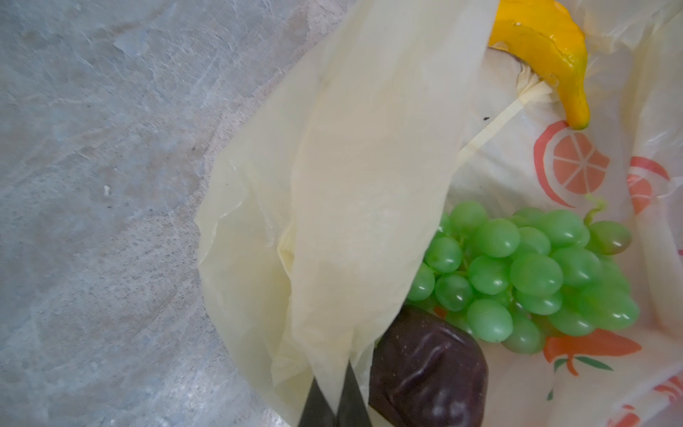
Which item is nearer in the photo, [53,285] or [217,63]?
[53,285]

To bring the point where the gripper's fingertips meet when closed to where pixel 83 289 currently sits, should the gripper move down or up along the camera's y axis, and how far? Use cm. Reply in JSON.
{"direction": "up", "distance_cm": 2.0}

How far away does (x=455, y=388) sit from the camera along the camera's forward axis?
89 millimetres

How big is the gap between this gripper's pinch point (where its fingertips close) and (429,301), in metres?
0.06

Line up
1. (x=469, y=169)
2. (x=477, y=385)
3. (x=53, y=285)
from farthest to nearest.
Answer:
(x=469, y=169) → (x=53, y=285) → (x=477, y=385)

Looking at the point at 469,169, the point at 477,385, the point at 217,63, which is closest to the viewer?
the point at 477,385

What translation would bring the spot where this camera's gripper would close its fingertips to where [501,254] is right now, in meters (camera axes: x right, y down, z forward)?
(0.079, -0.035, 0.018)

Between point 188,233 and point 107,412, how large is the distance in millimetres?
83

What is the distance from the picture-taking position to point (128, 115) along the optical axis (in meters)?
0.13

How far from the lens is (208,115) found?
13.5 centimetres

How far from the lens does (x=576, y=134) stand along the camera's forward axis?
0.18m

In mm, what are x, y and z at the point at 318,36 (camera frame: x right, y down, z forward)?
(-10, -112, 155)

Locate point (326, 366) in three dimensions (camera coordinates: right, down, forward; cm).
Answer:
(-0.3, 4.6, 8.1)

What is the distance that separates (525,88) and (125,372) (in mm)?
296

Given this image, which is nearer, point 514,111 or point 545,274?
point 545,274

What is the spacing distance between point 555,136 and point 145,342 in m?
0.29

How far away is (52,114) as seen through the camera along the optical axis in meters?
0.12

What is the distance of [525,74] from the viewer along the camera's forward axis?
6.99 inches

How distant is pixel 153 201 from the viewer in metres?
0.12

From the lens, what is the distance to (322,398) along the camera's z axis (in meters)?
0.07

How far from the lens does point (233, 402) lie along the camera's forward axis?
0.12m

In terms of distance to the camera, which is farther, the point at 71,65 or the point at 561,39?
the point at 561,39

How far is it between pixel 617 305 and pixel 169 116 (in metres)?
0.23

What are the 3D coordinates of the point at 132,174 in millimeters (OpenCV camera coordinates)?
(-104, -23, 123)

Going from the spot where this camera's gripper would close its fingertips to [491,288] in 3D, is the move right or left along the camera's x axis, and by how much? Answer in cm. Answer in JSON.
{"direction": "right", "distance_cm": 7.5}

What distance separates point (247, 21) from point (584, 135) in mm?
252

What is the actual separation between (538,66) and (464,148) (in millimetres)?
80
